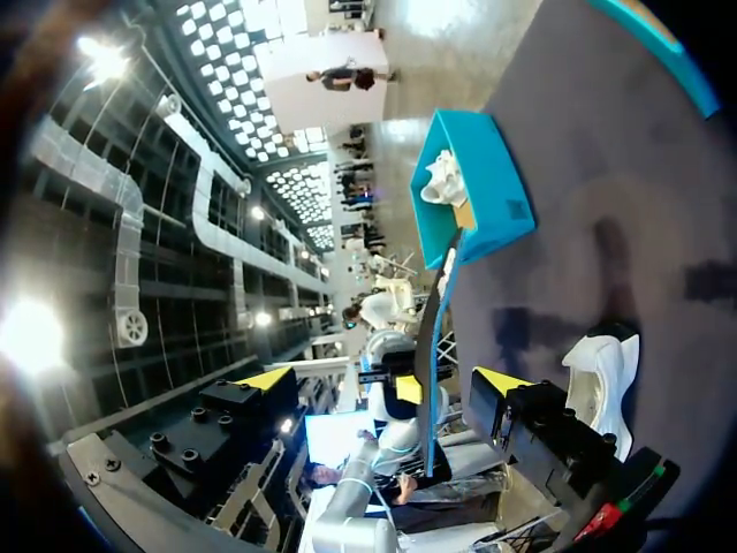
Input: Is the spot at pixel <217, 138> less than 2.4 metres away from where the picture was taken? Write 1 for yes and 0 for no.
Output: 0
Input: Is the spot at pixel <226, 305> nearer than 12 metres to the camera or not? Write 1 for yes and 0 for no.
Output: 1
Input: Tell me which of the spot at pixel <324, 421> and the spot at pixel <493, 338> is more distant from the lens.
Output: The spot at pixel <324, 421>.
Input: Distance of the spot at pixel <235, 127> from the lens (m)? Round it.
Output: 4.5 metres.
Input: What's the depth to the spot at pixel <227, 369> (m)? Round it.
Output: 4.9 metres.
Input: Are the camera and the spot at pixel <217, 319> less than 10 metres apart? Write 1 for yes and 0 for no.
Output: 1
